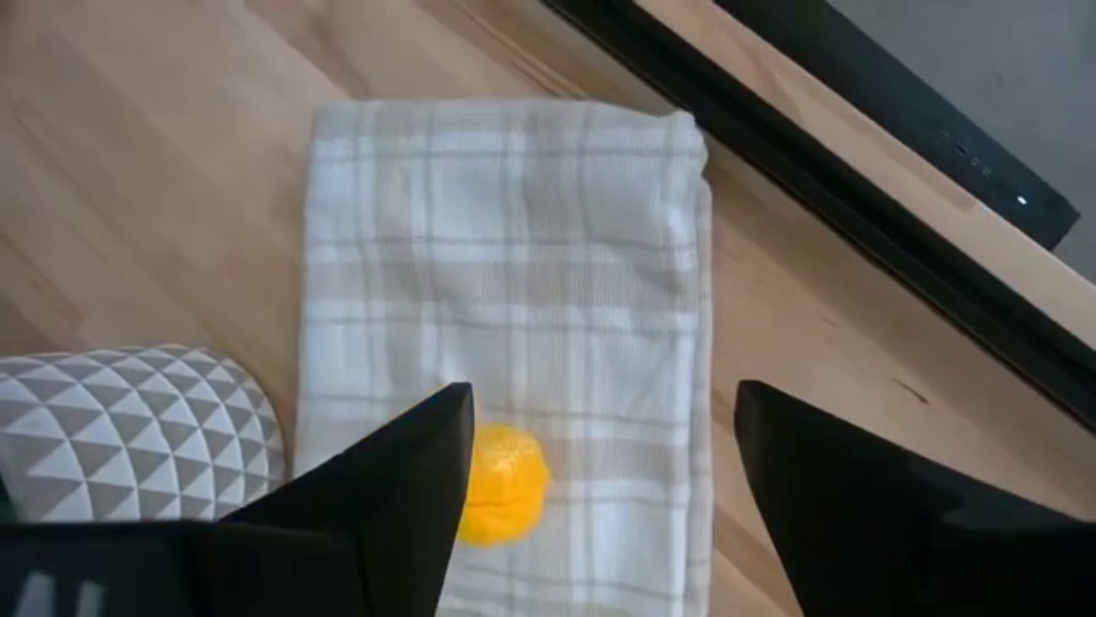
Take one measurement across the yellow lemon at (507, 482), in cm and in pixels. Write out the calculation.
True span ≈ 4.5 cm
Opposite edges: (498, 544), (516, 427)
Span in the image = √((516 − 498)² + (544 − 427)²) = 118 px
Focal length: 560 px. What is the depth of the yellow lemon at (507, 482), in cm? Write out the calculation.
Depth = focal length × true span / span in the image = 560 × 4.5 / 118 = 21.4 cm
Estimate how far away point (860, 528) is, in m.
0.069
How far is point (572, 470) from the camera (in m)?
0.249
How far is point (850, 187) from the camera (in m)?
0.227
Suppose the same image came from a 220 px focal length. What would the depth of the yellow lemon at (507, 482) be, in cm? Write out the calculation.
Depth = focal length × true span / span in the image = 220 × 4.5 / 118 = 8.4 cm
